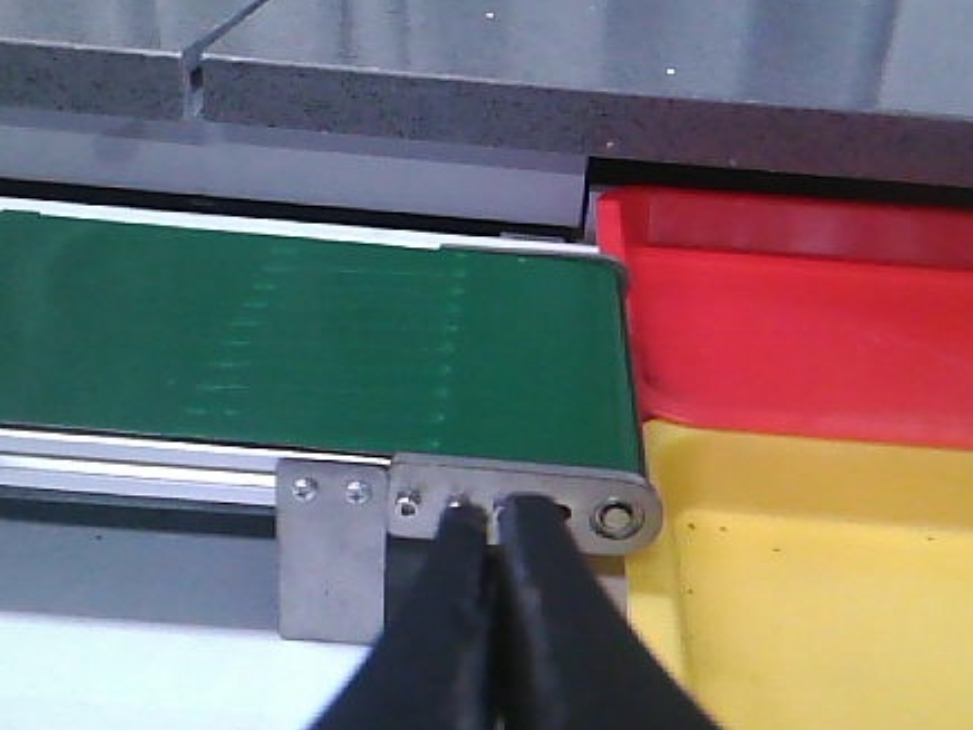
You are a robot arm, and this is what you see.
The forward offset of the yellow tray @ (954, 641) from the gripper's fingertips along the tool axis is 20 cm.
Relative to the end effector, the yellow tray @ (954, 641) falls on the right.
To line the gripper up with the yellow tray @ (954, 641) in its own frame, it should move 15 cm to the right and 16 cm down.
